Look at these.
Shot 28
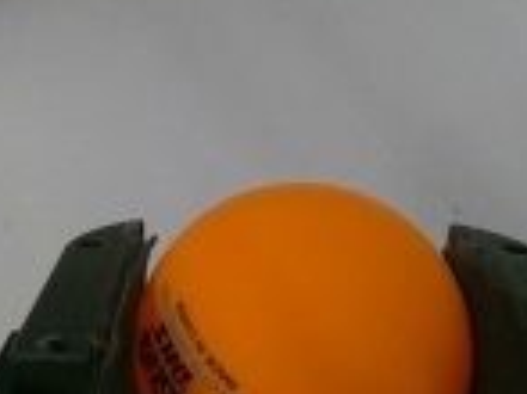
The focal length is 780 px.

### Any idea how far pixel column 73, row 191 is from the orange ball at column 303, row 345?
123 millimeters.

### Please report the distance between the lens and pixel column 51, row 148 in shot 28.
191 millimeters.

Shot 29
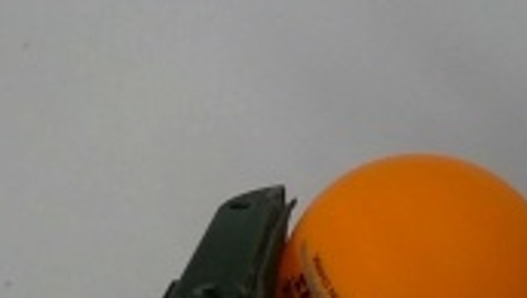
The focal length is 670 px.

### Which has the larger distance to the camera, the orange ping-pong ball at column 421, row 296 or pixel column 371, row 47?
Pixel column 371, row 47.

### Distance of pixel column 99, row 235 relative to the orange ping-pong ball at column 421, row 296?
118 millimeters.

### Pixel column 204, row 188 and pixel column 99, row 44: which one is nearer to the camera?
Pixel column 204, row 188.

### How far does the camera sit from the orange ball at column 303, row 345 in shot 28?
75 millimeters.

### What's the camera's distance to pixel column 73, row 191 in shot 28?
186 millimeters.

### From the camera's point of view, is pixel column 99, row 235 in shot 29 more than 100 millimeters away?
Yes.

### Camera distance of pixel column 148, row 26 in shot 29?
202 millimeters.

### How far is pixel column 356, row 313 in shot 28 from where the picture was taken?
77 millimeters.

